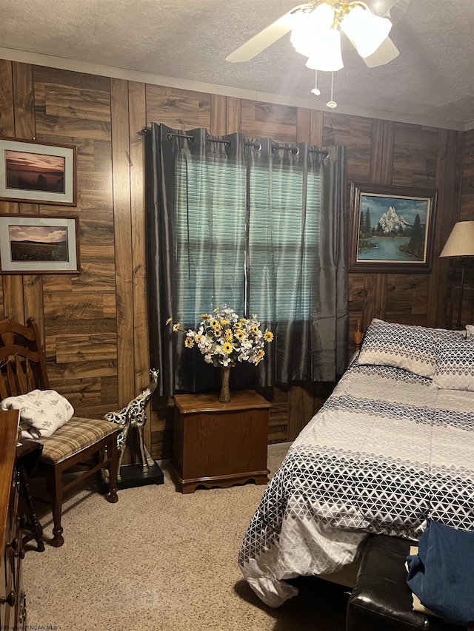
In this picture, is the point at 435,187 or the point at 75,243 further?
the point at 435,187

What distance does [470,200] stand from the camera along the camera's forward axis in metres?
4.02

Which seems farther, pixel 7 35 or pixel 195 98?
pixel 195 98

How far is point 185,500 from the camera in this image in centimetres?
294

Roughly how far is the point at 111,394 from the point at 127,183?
1416 millimetres

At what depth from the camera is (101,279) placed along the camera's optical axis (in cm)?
312

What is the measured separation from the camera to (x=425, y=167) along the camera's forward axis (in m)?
3.96

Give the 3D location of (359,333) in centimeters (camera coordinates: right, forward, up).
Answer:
(98, 378, -15)

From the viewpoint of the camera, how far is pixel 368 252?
384cm

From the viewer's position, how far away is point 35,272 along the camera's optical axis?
2934 millimetres

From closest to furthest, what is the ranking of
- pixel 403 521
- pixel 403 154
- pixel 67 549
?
pixel 403 521 → pixel 67 549 → pixel 403 154

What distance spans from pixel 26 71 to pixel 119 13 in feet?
2.79

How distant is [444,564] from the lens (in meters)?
1.54

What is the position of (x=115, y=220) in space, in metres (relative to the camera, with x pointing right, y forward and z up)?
(-0.80, 3.10, 0.63)

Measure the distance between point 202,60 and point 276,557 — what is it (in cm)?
268

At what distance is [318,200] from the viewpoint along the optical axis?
3.53 metres

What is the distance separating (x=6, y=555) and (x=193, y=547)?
1.43 meters

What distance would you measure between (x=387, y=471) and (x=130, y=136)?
8.21 feet

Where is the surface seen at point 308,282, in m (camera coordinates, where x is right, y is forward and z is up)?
(0.54, 3.57, 0.25)

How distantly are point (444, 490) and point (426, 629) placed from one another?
1.76 ft

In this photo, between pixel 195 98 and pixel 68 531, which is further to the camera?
pixel 195 98

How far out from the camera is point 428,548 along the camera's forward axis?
5.31 ft

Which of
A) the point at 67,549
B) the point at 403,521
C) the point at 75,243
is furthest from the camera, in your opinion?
the point at 75,243
